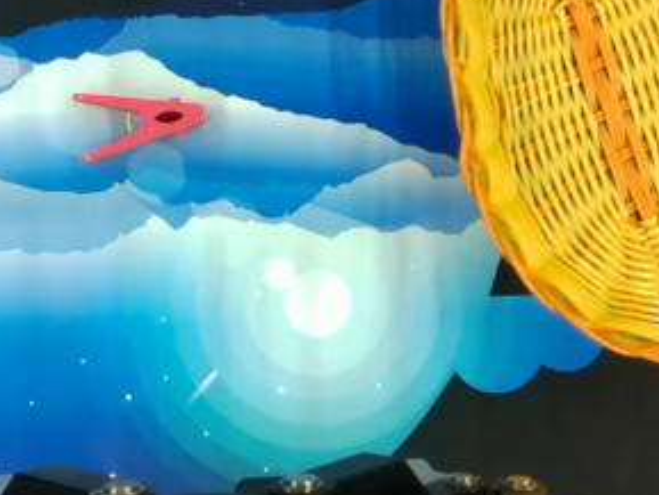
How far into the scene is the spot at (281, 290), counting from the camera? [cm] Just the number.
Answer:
45.0
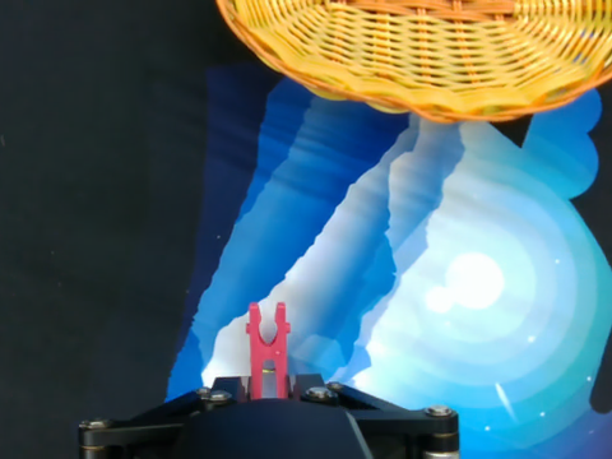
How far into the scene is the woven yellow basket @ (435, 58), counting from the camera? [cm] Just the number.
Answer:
30.9
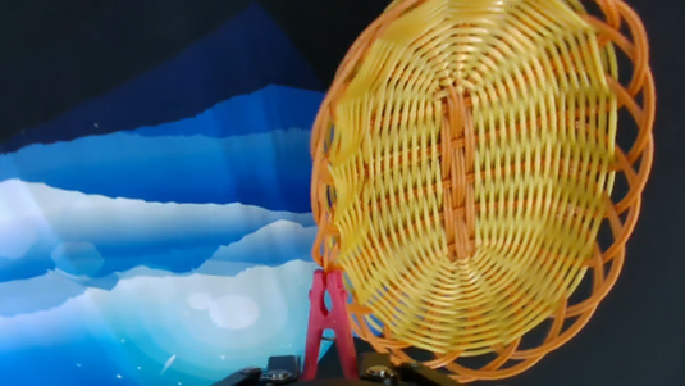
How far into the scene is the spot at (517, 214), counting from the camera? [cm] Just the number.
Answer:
29.9
